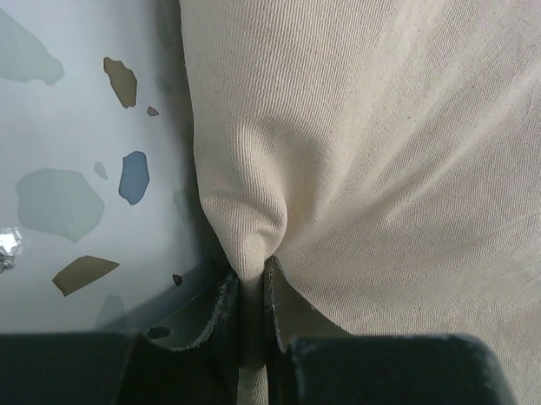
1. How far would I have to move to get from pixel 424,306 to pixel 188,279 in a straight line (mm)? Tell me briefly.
approx 112 mm
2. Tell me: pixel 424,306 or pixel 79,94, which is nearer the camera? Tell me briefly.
Pixel 79,94 is in front.
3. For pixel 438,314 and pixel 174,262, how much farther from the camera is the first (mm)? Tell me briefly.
Close to 46 mm.
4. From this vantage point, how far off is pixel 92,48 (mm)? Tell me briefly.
83 mm from the camera.
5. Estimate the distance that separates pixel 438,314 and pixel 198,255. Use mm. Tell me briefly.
Best guess: 119 mm.
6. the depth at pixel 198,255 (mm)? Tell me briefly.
That's 130 mm.
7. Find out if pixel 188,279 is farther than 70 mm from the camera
yes
